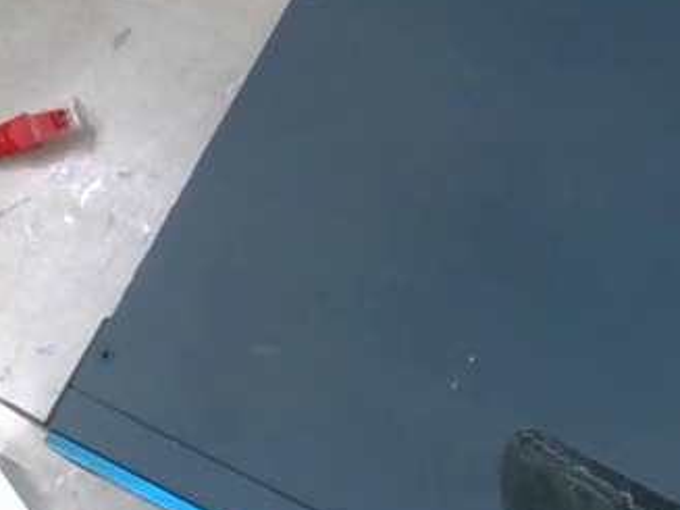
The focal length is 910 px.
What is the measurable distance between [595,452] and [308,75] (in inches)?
6.36

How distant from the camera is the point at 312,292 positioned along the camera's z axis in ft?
0.991

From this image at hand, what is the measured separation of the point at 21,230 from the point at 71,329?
4.7cm

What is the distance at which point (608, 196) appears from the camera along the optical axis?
1.049 feet

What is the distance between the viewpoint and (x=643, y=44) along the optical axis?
34.2 cm

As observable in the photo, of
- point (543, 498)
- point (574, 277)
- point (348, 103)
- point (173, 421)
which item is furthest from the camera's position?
point (348, 103)

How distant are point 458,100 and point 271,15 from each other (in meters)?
0.105

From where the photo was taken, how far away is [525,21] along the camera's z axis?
0.343m

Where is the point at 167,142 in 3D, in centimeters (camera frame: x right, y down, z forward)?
(-7.1, -4.5, 36.8)

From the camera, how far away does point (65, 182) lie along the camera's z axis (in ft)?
1.180

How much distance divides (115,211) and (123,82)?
5.8 cm

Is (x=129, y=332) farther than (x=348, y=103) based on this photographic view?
No

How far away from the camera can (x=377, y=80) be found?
0.333 meters

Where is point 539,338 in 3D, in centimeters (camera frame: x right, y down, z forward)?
(6.4, 2.8, 30.0)

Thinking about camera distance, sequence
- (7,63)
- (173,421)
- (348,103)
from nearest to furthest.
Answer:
1. (173,421)
2. (348,103)
3. (7,63)

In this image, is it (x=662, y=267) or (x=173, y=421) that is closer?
(x=173, y=421)

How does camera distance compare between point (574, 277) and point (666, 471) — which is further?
point (574, 277)

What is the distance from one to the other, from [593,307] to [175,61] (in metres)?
0.196

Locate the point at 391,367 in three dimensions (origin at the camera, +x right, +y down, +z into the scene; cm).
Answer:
(1.6, 3.7, 29.4)

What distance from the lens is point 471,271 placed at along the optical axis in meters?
0.308

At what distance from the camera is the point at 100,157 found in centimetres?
36.5

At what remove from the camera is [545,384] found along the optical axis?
29.5 centimetres

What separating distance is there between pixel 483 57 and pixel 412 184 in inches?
2.20
